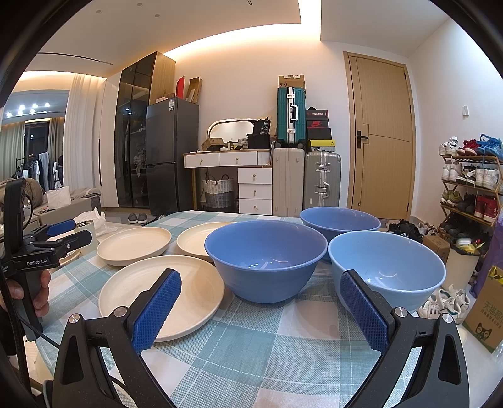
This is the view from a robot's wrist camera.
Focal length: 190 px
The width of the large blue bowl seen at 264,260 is 13 cm.
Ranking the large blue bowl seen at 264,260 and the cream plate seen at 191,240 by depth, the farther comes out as the cream plate.
